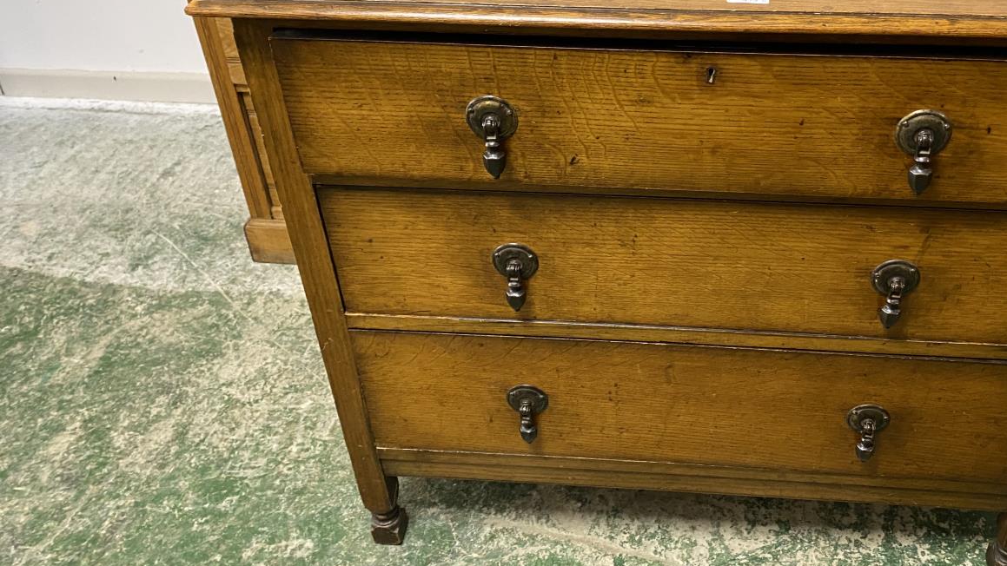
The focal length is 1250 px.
As far as I can tell, the top drawer front at pixel <722, 121> is 1.13 m from the camera.
From the viewpoint, point <802, 350> is farther than the teardrop handle pendant at pixel <922, 144> by approximately 0.20 m.
In terms of distance to the camera, between point <925, 78> and the bottom drawer front at pixel <708, 404> the larger belongs to the bottom drawer front at pixel <708, 404>.
The distance between the lens and the middle drawer front at pixel <716, 264> is 1.24 m.
Point <539, 332> lies at roughly 1.31 m from the camera.
In camera coordinates, point <612, 377> has a depth of 1.34 m.
